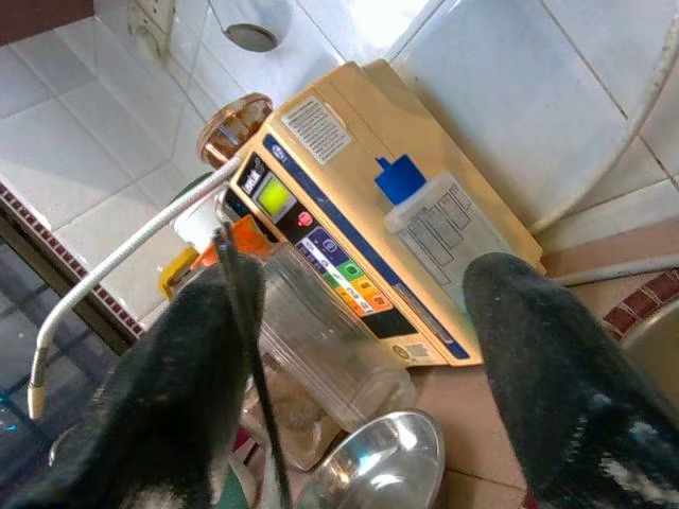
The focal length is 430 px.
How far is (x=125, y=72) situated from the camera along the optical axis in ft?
2.89

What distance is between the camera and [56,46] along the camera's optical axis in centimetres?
86.3

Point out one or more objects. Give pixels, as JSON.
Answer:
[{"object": "fork", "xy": [245, 350]}]

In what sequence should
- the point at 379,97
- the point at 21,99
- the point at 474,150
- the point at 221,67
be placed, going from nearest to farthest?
the point at 379,97
the point at 474,150
the point at 221,67
the point at 21,99

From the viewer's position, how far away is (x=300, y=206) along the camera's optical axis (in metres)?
0.38

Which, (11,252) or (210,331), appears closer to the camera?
(210,331)

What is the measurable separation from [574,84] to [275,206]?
10.99 inches

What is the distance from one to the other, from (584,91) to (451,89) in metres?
0.12

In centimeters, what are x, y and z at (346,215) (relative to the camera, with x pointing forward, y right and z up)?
(34.1, 0.7, 2.9)

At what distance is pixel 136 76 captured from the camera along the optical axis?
0.87m

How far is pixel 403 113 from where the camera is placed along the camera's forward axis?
0.38 meters

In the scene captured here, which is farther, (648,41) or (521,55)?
(521,55)

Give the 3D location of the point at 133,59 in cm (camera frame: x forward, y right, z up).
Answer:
(83.3, -40.4, 37.9)

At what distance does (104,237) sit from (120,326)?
182 mm

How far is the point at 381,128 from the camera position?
365 millimetres

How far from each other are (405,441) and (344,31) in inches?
16.53

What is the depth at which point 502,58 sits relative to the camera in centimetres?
37.0

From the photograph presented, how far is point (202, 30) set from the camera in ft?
2.06
